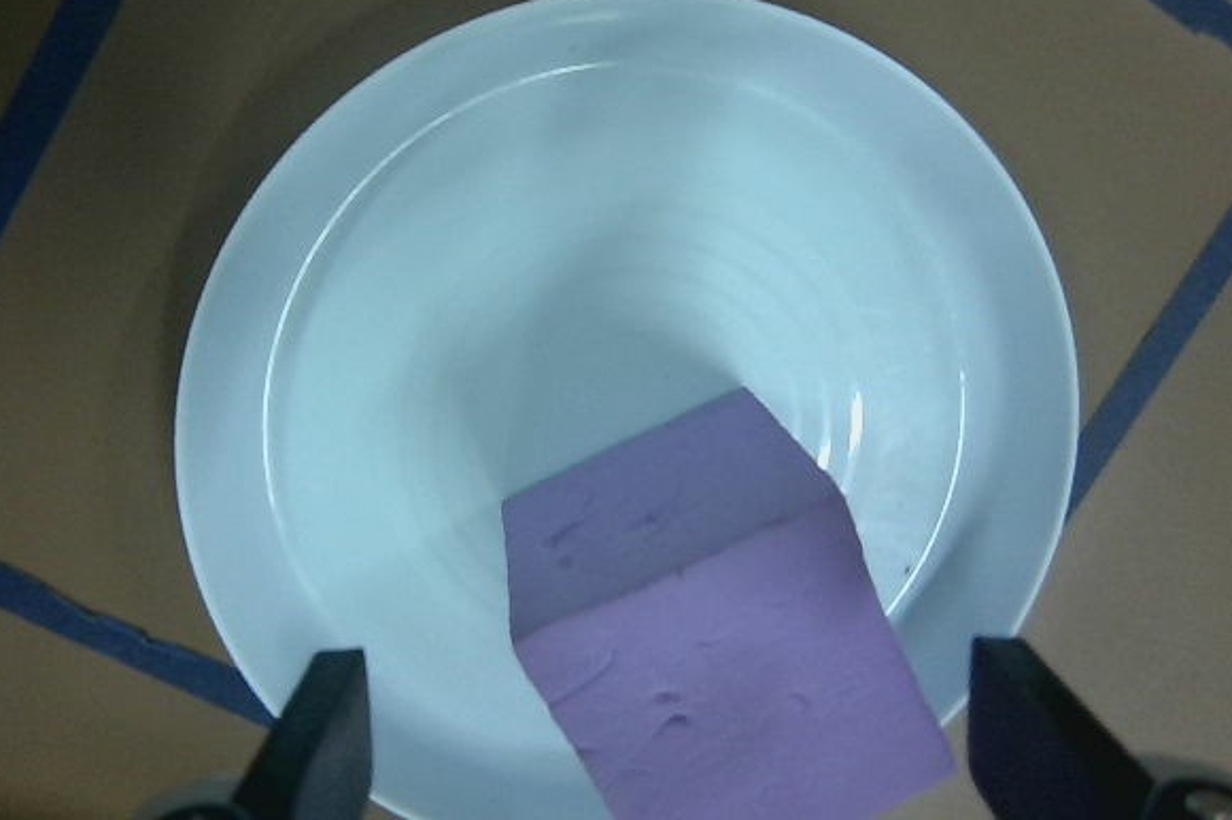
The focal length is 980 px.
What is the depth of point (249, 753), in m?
0.22
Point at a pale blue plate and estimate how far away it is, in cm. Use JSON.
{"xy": [627, 398], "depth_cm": 21.1}
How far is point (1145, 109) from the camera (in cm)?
21.9
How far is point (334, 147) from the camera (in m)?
0.19
